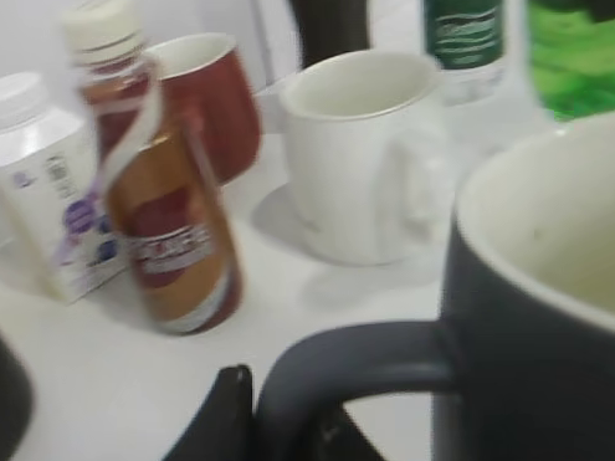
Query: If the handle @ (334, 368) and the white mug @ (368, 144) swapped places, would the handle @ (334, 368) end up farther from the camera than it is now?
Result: Yes
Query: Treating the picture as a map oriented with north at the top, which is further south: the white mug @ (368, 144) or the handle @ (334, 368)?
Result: The handle
